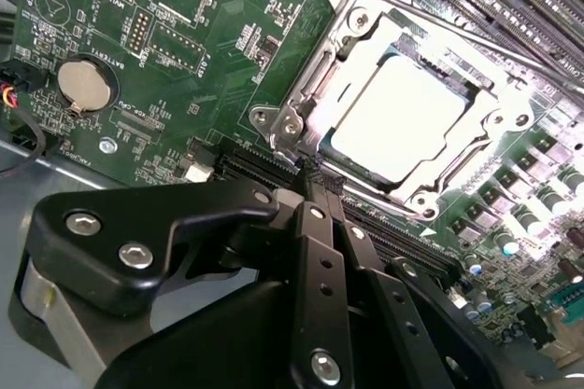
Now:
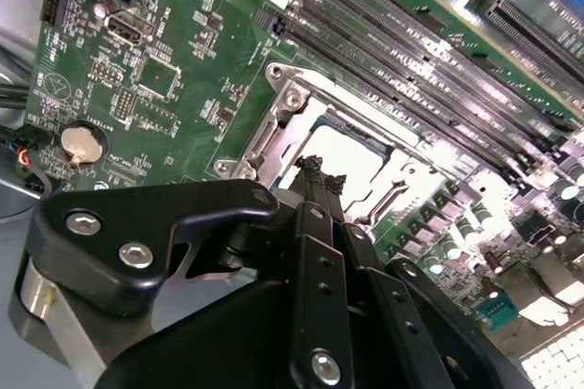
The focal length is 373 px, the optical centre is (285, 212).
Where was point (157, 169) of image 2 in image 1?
[178, 120]
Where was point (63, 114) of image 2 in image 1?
[60, 45]
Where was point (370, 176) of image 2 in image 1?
[446, 127]
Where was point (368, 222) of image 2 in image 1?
[435, 189]
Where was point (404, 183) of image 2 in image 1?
[485, 136]
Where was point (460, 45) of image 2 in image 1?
out of view
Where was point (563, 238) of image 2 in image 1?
out of view
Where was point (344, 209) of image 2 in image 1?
[409, 171]
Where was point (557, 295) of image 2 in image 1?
out of view
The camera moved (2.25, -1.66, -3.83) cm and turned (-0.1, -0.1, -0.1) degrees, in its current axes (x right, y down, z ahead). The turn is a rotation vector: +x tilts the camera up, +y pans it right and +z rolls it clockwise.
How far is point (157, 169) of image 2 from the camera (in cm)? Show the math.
In image 1: (178, 120)
Lens distortion: small
With the camera's turn undone = (178, 120) rotated by (0.1, 0.1, 0.1) degrees = (179, 119)
Shift in y = 119 − 169 = -50 px
Pixels from centre = 119 − 212 = -93 px
Depth = (focal length × move down − pixels from centre × move ahead) / shift = (373 × (-1.66) − (-93) × (-3.83)) / (-50) = (-619.18 − 356.19) / (-50) = -975.37 / (-50) = 19.5 cm
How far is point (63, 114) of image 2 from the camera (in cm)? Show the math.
In image 1: (60, 45)
Lens distortion: small
With the camera's turn undone = (60, 45) rotated by (0.1, 0.1, 0.1) degrees = (61, 44)
Shift in y = 44 − 114 = -70 px
Pixels from centre = 44 − 212 = -168 px
Depth = (focal length × move down − pixels from centre × move ahead) / shift = (373 × (-1.66) − (-168) × (-3.83)) / (-70) = (-619.18 − 643.44) / (-70) = -1262.62 / (-70) = 18.0 cm
